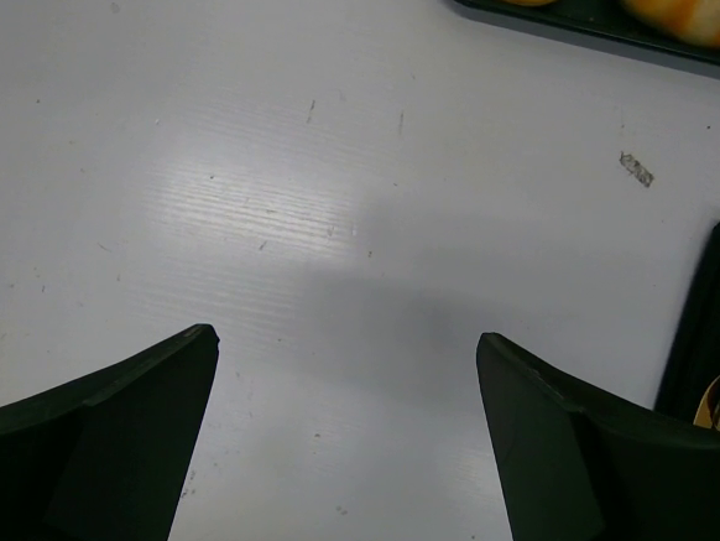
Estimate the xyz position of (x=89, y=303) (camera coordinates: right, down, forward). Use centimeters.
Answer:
(-20.0, 2.5, 35.8)

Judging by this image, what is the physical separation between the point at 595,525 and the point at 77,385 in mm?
96

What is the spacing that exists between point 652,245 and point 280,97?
11.45 inches

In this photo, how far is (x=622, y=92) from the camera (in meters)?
0.35

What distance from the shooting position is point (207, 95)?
1.137ft

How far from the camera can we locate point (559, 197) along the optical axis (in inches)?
13.83

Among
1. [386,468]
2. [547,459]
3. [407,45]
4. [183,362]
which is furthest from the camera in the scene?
[386,468]

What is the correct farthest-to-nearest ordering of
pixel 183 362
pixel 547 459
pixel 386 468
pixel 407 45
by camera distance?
pixel 386 468 → pixel 407 45 → pixel 183 362 → pixel 547 459

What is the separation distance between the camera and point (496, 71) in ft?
1.13

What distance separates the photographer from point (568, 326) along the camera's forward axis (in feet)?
1.18

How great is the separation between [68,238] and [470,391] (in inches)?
12.50

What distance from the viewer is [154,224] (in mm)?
353

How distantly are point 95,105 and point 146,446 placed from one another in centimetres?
32.3

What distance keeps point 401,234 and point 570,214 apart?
0.408 ft

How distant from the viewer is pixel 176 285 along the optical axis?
35.7 centimetres

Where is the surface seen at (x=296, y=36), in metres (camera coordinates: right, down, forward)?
(-0.045, -0.163, 0.343)

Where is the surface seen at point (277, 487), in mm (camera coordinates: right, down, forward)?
(-63, 167, 369)

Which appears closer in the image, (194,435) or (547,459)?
(547,459)

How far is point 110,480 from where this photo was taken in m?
0.09

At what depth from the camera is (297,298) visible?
14.07 inches

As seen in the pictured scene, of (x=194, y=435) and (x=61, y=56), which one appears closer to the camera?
(x=194, y=435)

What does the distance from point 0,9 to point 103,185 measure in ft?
0.45

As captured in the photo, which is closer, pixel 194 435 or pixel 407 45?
pixel 194 435
